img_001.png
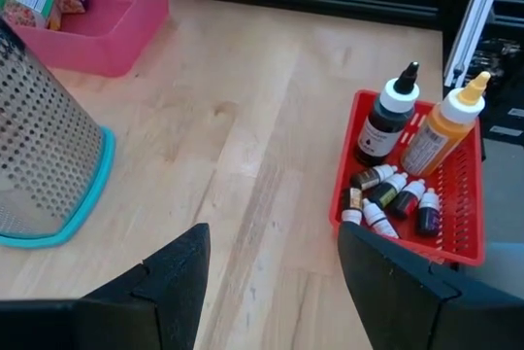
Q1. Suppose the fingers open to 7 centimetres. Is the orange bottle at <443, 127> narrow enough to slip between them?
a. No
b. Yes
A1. b

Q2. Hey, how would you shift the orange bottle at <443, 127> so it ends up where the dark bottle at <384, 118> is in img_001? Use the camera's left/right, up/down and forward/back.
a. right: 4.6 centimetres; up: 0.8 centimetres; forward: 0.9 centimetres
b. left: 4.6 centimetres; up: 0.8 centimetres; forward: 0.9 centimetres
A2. b

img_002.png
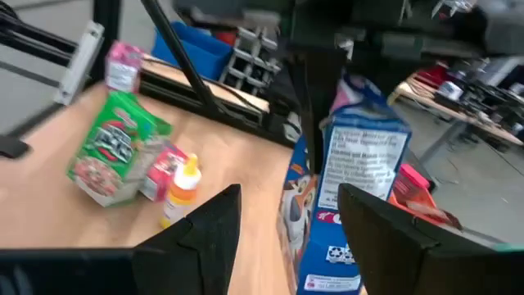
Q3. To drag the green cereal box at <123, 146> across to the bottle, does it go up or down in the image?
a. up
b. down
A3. b

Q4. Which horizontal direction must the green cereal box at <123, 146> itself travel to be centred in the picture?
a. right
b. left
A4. a

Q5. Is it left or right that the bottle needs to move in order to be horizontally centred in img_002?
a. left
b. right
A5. b

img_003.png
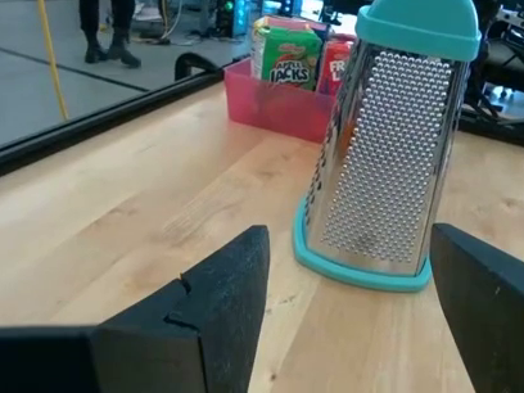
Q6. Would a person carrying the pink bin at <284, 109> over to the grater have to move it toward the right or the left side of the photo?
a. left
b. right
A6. b

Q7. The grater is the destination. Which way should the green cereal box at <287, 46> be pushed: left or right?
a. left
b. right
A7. b

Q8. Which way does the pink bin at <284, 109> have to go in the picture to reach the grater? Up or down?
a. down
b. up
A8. a

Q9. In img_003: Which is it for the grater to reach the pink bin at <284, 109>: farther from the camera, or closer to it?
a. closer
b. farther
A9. b

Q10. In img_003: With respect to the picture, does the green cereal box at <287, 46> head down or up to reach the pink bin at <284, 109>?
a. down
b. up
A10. a

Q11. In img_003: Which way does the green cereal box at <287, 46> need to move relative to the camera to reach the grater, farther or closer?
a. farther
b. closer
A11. b

